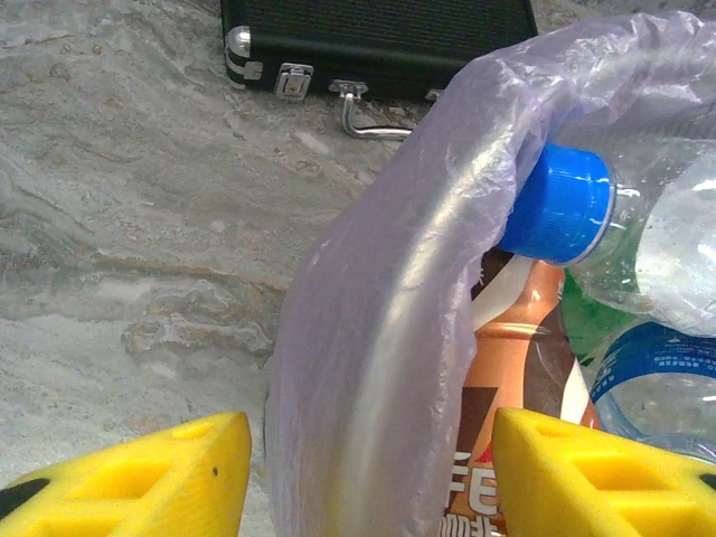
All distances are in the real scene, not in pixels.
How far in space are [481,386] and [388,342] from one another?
0.171ft

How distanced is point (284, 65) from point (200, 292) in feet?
0.62

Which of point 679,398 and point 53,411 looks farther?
point 53,411

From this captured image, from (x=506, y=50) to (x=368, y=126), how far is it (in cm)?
32.2

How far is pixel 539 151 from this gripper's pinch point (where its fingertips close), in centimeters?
7.5

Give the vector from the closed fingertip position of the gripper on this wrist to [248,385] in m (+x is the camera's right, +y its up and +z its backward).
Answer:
(-0.087, -0.052, -0.236)

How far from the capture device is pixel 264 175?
1.215 feet

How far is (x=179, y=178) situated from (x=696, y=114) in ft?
1.07

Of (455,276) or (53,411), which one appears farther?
(53,411)

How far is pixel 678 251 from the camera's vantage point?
11.1 centimetres

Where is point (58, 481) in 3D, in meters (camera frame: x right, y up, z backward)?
(-0.044, -0.031, -0.063)

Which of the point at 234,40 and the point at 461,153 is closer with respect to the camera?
the point at 461,153

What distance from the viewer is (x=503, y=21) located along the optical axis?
415 millimetres

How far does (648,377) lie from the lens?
0.467 ft

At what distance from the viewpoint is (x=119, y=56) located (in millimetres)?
352

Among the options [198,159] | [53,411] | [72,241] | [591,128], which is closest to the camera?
[591,128]

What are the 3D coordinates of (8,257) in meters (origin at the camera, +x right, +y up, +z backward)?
(-0.243, 0.008, -0.296)

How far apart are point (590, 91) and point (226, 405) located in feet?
0.99

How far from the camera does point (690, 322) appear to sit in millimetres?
117

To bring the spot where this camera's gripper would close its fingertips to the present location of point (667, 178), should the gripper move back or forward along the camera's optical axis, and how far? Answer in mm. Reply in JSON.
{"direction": "forward", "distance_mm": 18}

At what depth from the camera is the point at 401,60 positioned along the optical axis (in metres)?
0.37

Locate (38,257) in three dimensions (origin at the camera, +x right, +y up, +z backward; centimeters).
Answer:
(-22.6, 0.8, -30.2)

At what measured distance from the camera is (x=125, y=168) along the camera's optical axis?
1.098 ft

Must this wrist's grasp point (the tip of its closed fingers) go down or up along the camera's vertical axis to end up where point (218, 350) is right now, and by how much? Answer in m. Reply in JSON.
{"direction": "down", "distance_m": 0.026}

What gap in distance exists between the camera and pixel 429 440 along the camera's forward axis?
6.8 cm

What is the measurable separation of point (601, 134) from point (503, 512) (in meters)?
0.10

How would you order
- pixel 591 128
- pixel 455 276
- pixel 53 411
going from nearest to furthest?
pixel 455 276, pixel 591 128, pixel 53 411
